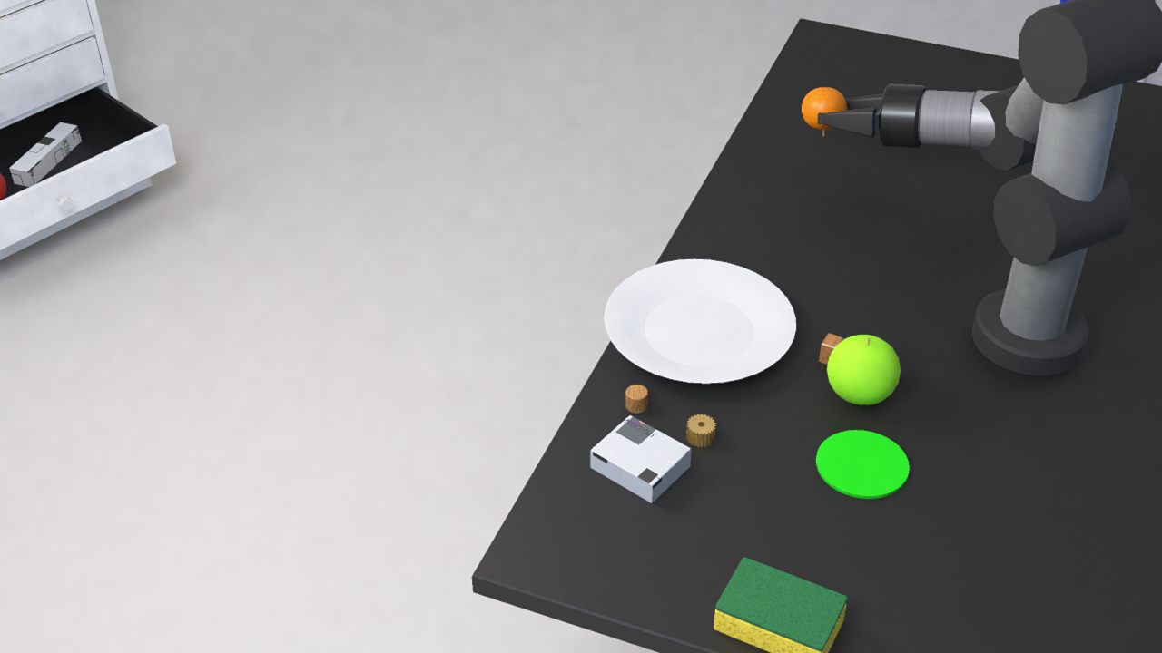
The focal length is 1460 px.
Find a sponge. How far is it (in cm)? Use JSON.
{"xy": [779, 610], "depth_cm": 142.3}
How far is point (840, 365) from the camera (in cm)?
166.0
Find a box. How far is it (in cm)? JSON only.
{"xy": [641, 458], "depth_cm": 159.1}
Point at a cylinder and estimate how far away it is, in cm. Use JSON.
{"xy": [636, 398], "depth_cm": 167.1}
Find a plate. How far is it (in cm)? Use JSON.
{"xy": [700, 321], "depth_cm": 180.3}
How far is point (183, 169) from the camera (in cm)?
312.6
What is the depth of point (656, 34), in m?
3.562
